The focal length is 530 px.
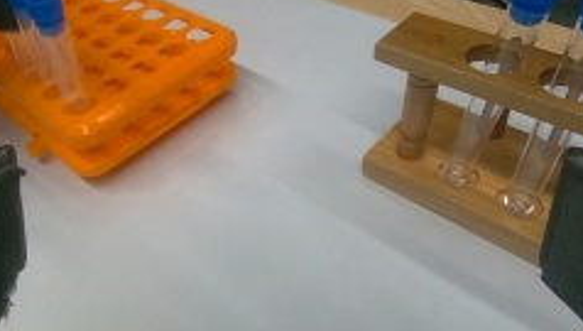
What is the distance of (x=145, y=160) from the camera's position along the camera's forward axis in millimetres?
312

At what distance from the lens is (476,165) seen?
268 millimetres

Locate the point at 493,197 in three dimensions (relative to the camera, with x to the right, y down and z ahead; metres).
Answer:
(0.095, 0.015, 0.267)

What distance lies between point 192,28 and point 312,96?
0.090 metres

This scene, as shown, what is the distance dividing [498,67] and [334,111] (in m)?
0.127

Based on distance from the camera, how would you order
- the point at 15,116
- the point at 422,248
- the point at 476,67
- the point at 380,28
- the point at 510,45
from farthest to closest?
the point at 380,28, the point at 15,116, the point at 422,248, the point at 476,67, the point at 510,45

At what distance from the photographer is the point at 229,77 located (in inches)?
13.33

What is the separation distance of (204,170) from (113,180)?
0.175ft

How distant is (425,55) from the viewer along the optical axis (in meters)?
0.230

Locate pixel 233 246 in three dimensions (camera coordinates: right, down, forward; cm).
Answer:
(-2.9, 4.0, 26.7)

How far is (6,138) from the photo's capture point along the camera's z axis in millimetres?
329

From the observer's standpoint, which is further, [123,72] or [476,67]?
[123,72]

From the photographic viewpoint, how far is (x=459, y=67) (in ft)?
0.731

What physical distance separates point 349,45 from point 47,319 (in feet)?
0.886

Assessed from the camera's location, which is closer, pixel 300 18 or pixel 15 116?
pixel 15 116

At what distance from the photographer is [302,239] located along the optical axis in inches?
10.62

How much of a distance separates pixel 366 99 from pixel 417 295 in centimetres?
14.1

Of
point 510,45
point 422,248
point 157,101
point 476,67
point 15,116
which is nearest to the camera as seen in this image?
point 510,45

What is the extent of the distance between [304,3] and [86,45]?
0.196m

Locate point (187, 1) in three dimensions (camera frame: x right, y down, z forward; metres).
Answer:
(-0.091, -0.144, 0.453)

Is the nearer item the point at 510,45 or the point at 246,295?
the point at 510,45

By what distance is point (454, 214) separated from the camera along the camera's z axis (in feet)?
0.892

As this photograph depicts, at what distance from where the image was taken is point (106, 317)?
0.239 metres
